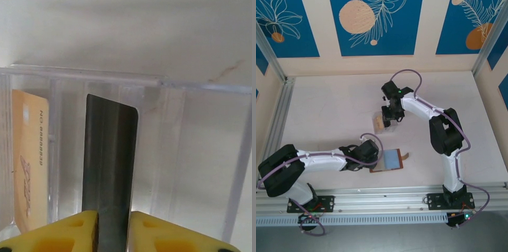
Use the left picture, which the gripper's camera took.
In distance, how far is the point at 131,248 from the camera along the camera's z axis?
8.2 cm

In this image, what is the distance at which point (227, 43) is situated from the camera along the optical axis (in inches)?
4.98

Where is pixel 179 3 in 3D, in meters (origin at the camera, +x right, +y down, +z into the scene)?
(0.027, -0.061, 0.126)

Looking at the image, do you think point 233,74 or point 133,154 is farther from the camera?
point 233,74

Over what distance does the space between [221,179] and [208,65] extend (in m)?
0.063

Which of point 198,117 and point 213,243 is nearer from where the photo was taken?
point 213,243

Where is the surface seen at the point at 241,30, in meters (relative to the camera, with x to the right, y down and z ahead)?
(0.057, -0.047, 0.125)

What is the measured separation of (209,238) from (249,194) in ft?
0.272

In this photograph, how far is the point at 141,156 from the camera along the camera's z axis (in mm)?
143

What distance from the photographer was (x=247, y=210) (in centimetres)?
14.1

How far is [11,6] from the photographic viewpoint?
0.135 meters

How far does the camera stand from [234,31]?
125mm

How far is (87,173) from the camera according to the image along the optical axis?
99mm

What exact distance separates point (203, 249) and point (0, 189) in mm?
140

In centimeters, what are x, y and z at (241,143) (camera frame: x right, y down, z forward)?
(6.2, 1.0, 13.5)

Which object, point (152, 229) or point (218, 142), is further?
point (218, 142)

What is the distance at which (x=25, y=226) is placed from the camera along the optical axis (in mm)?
130

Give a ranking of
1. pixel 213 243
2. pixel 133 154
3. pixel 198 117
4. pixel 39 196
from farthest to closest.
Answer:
pixel 198 117 → pixel 39 196 → pixel 133 154 → pixel 213 243

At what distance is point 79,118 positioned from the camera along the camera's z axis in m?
0.143

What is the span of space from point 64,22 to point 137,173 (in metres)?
0.095

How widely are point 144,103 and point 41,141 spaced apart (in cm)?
6.0

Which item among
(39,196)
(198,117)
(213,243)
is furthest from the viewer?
(198,117)

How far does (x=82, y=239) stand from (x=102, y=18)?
4.34 inches
